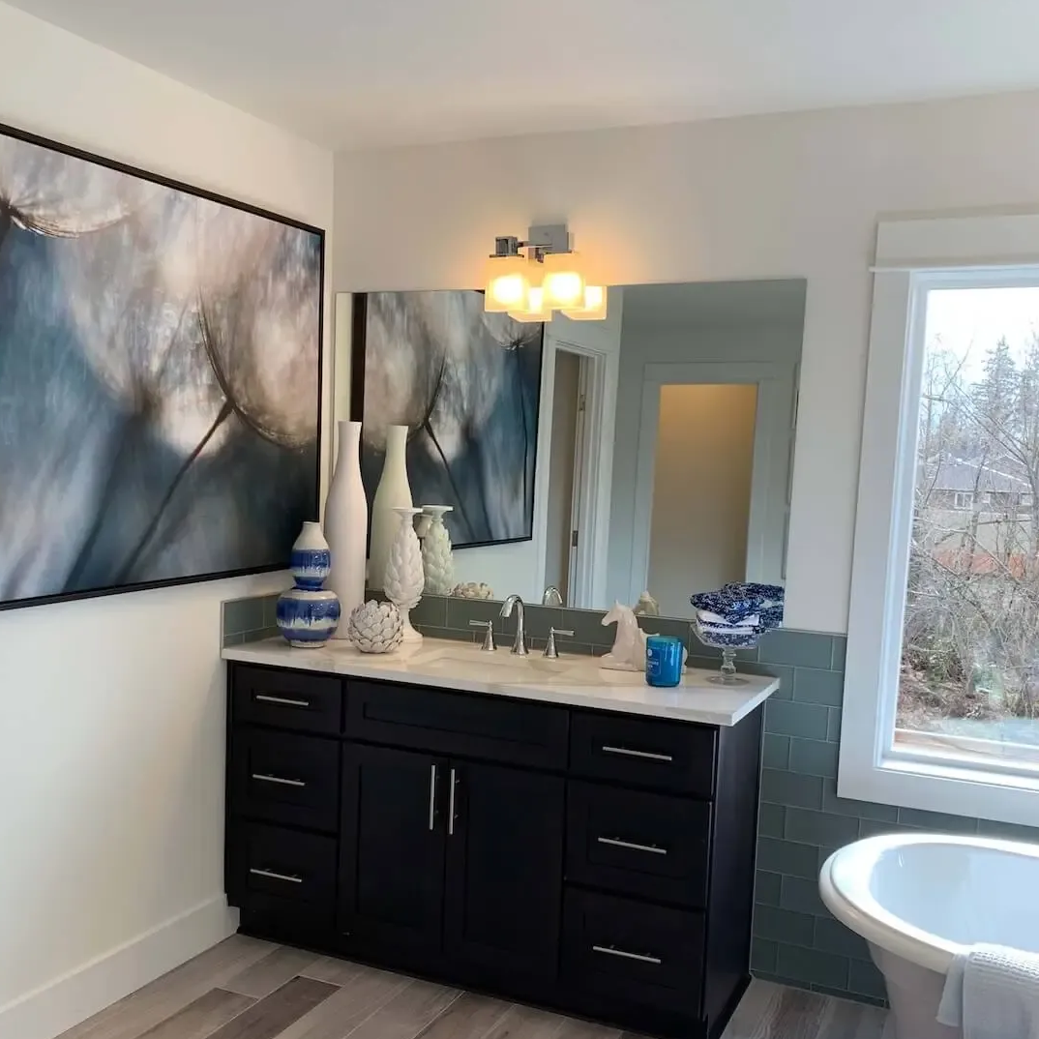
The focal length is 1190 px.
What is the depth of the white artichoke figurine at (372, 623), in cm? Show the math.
Edges: (348, 627), (403, 627)
Physical size ≈ 15.7 cm
Size in the image = 403 − 348 = 55 px
Distance = focal length × physical size ÷ size in the image = 1190 × 15.7 ÷ 55 = 339.7 cm
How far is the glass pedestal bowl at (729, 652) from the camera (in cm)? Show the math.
Edges: (693, 633), (762, 633)
Physical size ≈ 18.4 cm
Size in the image = 762 − 693 = 69 px
Distance = focal length × physical size ÷ size in the image = 1190 × 18.4 ÷ 69 = 317.3 cm
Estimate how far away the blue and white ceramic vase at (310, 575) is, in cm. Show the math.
Edges: (308, 522), (308, 647)
Physical size ≈ 36.3 cm
Size in the image = 647 − 522 = 125 px
Distance = focal length × physical size ÷ size in the image = 1190 × 36.3 ÷ 125 = 345.6 cm
